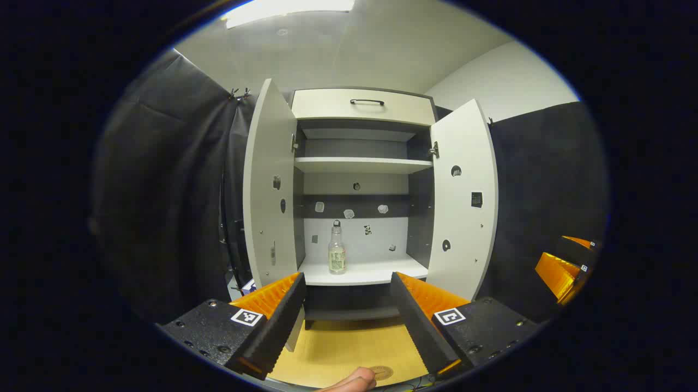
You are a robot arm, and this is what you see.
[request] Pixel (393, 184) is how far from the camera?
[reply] It's 0.789 m away.
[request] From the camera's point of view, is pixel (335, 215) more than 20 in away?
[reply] yep
